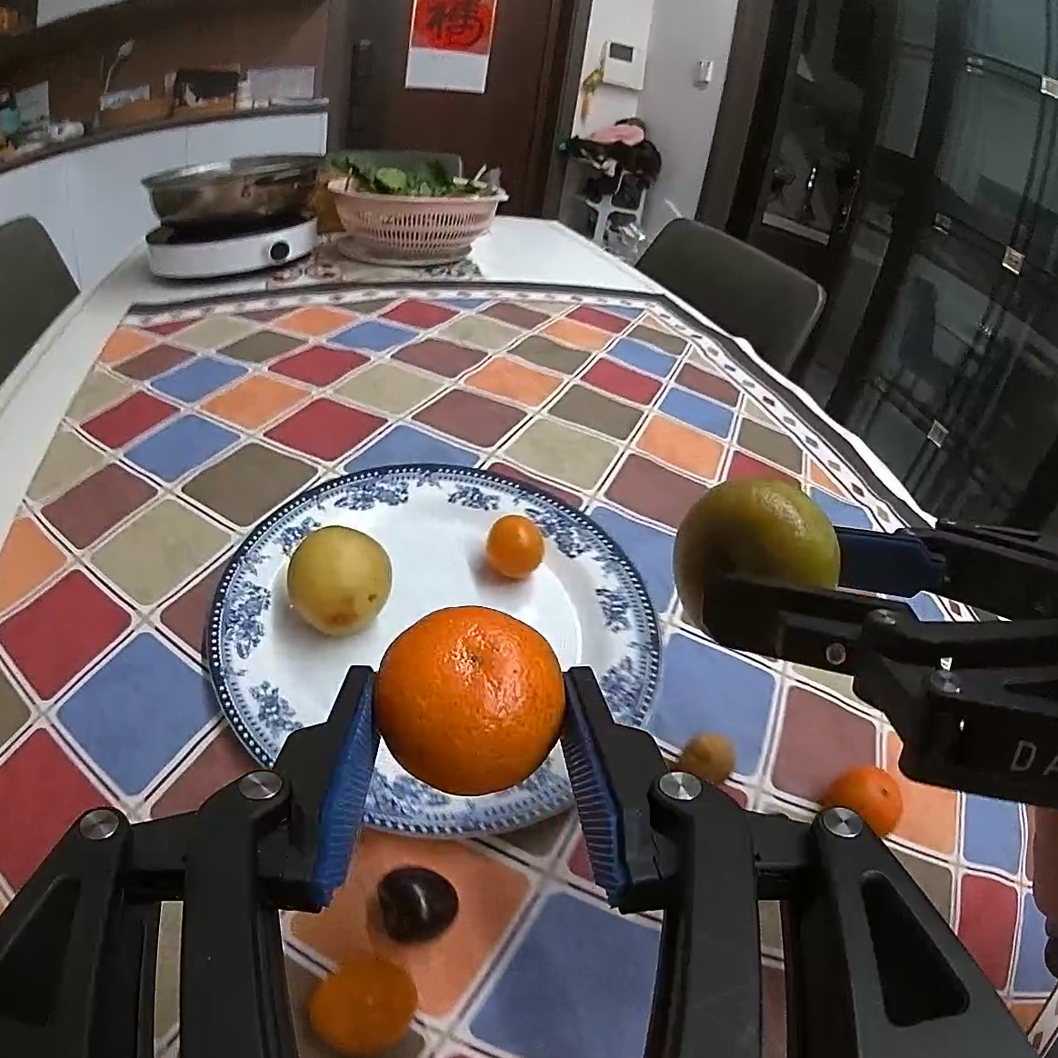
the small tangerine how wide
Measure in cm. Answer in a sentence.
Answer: The real width of the small tangerine is roughly 3.1 centimeters.
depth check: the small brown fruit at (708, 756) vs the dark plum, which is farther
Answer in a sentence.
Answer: When the small brown fruit at (708, 756) and the dark plum are compared by camera distance, the farther is the small brown fruit.
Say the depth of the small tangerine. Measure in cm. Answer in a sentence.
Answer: In camera coordinates, the small tangerine has a depth of 28.3 centimeters.
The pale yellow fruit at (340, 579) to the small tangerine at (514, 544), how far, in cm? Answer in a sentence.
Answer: A straight line from the pale yellow fruit at (340, 579) to the small tangerine would be 9.3 centimeters long.
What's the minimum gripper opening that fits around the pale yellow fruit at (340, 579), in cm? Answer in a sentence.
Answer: The estimated width of the pale yellow fruit at (340, 579) is 4.8 centimeters.
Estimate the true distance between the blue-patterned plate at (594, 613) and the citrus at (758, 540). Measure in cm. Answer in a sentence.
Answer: A string stretched from the blue-patterned plate to the citrus would measure 15.2 centimeters.
